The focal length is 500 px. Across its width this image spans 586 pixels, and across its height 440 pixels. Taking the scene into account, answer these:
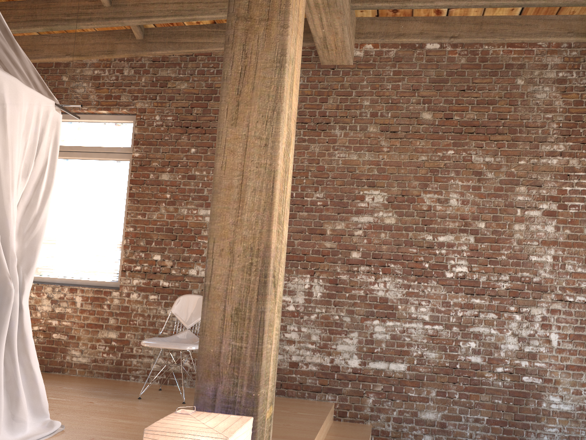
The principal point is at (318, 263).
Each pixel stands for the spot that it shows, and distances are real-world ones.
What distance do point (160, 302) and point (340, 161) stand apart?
7.27 feet

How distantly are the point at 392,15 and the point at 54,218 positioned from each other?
3.95 m

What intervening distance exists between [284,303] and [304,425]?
1302mm

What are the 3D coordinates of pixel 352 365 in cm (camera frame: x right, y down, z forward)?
(32, 93, 463)

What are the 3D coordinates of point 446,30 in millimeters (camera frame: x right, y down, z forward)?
(1168, -2142, 4644)

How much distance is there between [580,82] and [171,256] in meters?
4.11

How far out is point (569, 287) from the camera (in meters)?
4.40

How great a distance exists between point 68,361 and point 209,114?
282cm

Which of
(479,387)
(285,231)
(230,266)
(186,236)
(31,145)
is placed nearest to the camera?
(230,266)

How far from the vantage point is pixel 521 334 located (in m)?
4.44

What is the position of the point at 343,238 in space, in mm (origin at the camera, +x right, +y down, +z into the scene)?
(238, -240, 4722)

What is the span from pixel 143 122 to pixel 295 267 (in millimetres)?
2155

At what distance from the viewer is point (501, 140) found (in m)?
4.57

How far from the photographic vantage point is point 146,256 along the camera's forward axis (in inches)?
197

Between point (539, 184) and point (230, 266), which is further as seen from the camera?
point (539, 184)

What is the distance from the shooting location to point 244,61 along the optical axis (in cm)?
218

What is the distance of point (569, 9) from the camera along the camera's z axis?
4.41 m

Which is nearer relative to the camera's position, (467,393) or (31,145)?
(31,145)

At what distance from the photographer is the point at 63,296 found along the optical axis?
5.10 m

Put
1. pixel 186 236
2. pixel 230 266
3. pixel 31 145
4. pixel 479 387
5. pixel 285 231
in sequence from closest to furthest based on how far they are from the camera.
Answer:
pixel 230 266
pixel 285 231
pixel 31 145
pixel 479 387
pixel 186 236

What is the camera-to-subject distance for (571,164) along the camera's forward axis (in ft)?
14.6

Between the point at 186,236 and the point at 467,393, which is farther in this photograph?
the point at 186,236

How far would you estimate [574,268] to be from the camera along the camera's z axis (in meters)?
4.40
